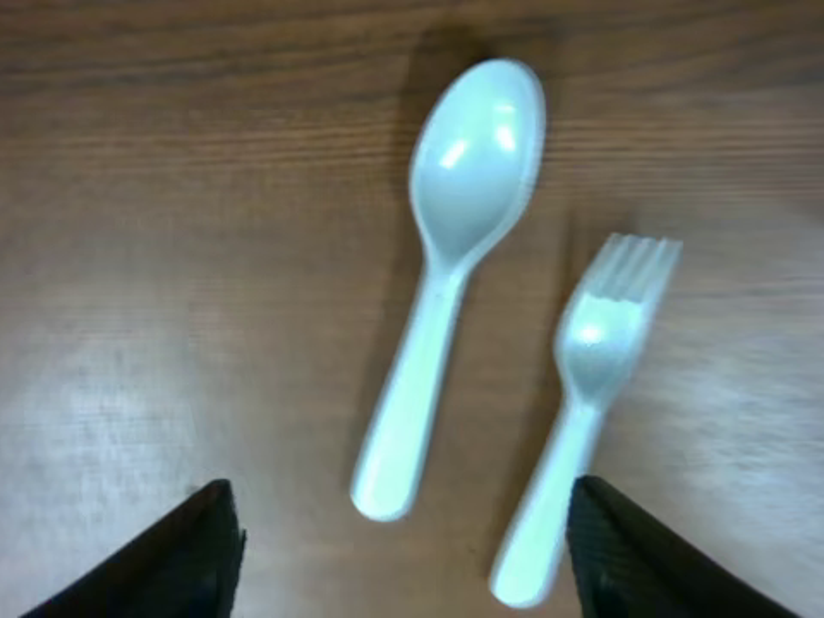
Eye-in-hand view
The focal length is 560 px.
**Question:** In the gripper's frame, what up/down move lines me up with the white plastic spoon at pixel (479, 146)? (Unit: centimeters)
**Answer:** 5 centimetres up

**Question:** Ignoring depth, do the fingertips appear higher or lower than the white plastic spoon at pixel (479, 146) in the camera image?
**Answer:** Lower

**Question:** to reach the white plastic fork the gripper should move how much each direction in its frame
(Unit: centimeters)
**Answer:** 7 centimetres right, then 1 centimetre up, then 8 centimetres forward

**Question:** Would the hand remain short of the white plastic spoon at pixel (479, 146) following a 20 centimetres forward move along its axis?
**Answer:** No

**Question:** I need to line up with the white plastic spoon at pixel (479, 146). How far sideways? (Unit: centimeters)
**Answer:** 2 centimetres right

